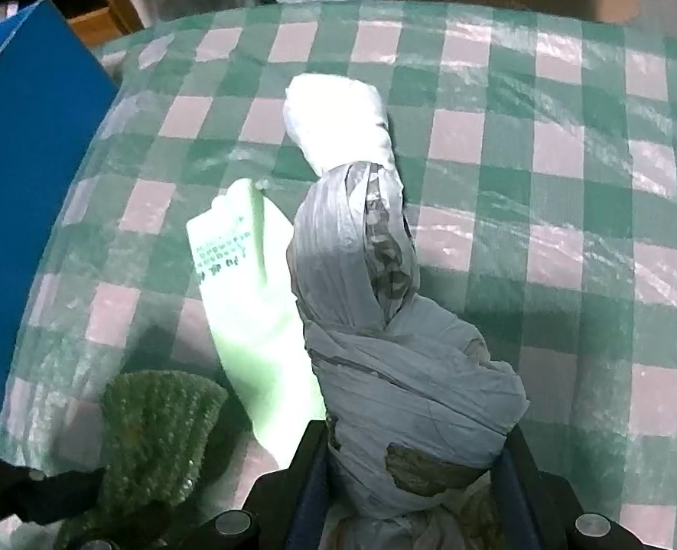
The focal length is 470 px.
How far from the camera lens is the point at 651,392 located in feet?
0.61

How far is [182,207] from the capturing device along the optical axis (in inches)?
10.77

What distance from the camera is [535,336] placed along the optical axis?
212mm

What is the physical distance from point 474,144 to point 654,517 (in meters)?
0.22

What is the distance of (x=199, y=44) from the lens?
0.32 meters

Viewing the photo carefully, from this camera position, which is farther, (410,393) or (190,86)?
(190,86)

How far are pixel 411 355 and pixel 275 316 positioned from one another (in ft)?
0.46

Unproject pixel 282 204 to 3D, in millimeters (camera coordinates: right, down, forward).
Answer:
(-32, -40, 266)

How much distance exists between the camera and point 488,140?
0.26 meters

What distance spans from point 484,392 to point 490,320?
5.03 inches

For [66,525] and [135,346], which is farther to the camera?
[135,346]

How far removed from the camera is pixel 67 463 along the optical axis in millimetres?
221

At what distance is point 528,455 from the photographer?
0.09m

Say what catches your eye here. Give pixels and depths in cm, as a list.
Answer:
- grey bundled bag (387, 329): 11.2 cm

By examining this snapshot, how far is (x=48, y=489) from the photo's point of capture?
148mm

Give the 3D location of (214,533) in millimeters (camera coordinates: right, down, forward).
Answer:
(-24, 45, 73)

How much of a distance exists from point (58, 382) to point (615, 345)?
0.31m

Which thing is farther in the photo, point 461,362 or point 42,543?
point 42,543
